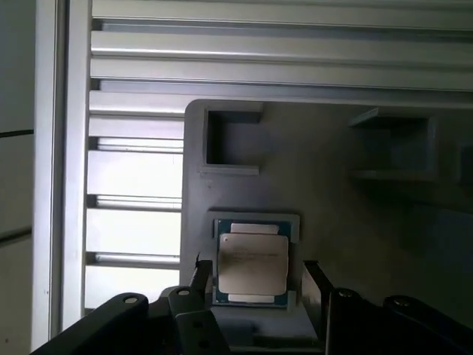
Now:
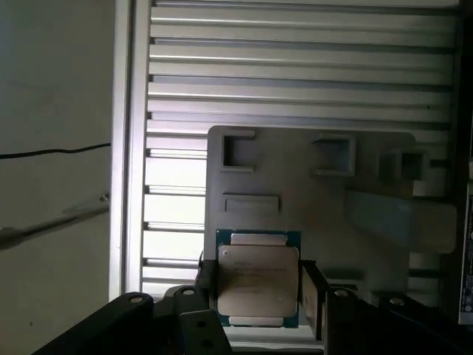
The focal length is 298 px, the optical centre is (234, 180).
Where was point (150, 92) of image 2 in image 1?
[94, 47]
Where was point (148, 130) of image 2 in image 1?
[92, 107]
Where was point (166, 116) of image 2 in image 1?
[121, 86]
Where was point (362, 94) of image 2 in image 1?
[432, 50]
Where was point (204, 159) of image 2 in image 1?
[180, 153]
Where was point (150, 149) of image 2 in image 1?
[95, 138]
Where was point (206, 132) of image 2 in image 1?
[183, 110]
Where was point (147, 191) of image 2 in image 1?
[93, 204]
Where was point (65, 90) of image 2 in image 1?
hidden
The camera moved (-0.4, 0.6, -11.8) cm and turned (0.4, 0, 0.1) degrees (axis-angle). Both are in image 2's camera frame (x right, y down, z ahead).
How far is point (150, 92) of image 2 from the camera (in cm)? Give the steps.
Same point in image 1: (94, 47)
Lens distortion: small
With the camera's turn undone = (94, 47) rotated by (-0.4, 0, -0.1) degrees = (94, 50)
Disparity in x = 94 - 150 = -56 px
Pixels from centre = 94 - 234 = -140 px
Depth = (focal length * move right - pixels from centre * move ahead) / disparity = (298 * (-0.4) - (-140) * (-11.8)) / (-56) = (-119.2 - 1652) / (-56) = -1771.2 / (-56) = 31.6 cm
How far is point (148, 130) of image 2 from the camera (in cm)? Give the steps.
Same point in image 1: (92, 107)
Lens distortion: small
With the camera's turn undone = (92, 107) rotated by (-0.4, 0, -0.1) degrees = (92, 109)
Disparity in x = 92 - 148 = -56 px
Pixels from centre = 92 - 234 = -142 px
Depth = (focal length * move right - pixels from centre * move ahead) / disparity = (298 * (-0.4) - (-142) * (-11.8)) / (-56) = (-119.2 - 1675.6) / (-56) = -1794.8 / (-56) = 32.0 cm
